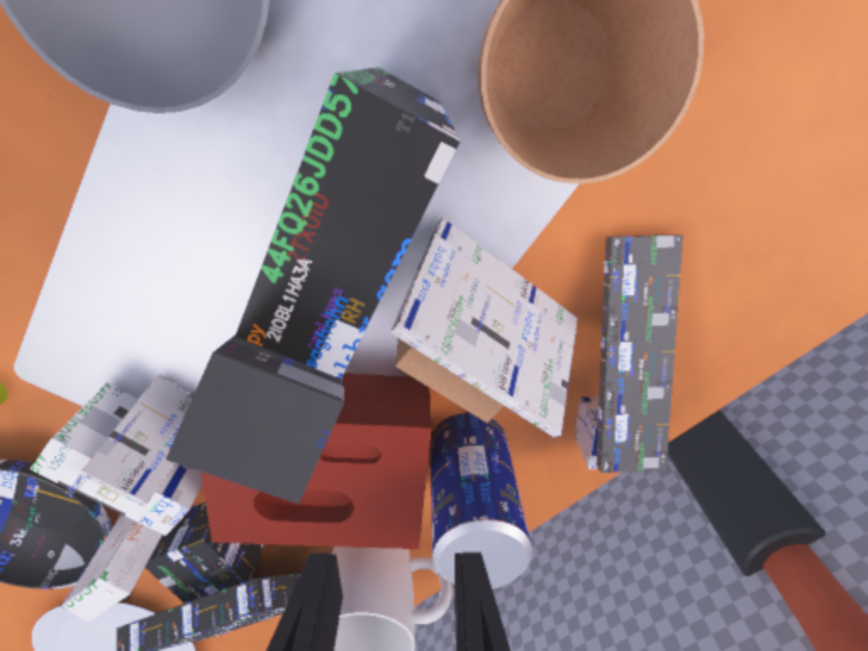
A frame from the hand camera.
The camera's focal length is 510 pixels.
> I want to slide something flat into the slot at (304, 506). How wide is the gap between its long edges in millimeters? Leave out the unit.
34
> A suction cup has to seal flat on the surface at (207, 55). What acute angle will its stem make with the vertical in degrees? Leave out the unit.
37
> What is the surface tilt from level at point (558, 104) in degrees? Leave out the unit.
0
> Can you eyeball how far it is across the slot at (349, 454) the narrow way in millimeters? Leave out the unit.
17
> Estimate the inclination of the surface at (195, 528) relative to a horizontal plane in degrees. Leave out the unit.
90
